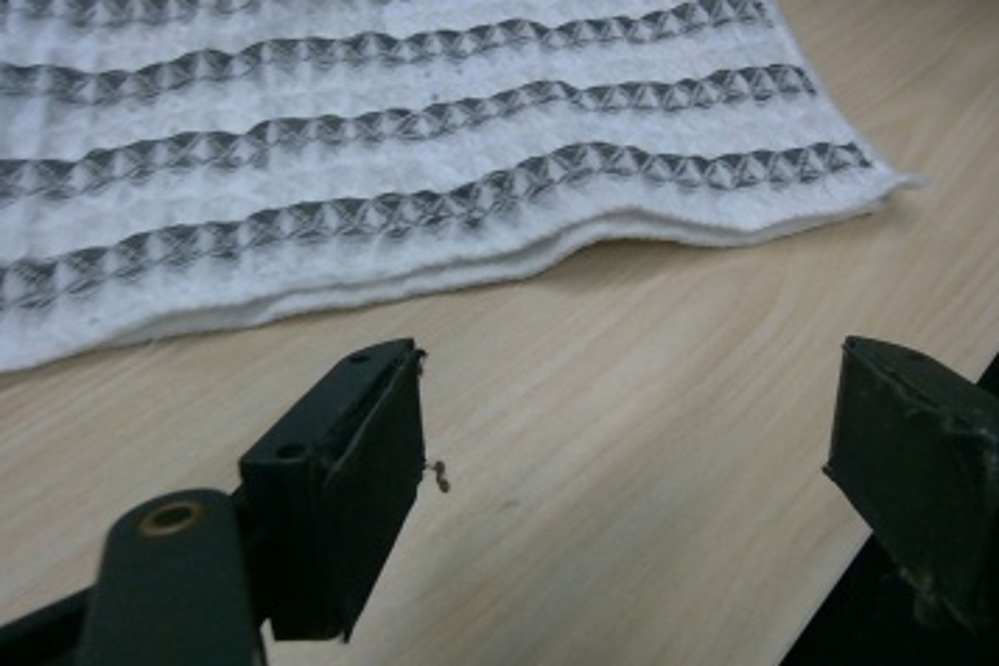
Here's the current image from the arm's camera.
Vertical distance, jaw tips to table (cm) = 2.6
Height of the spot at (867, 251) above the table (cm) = 0.0
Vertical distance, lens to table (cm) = 12.3
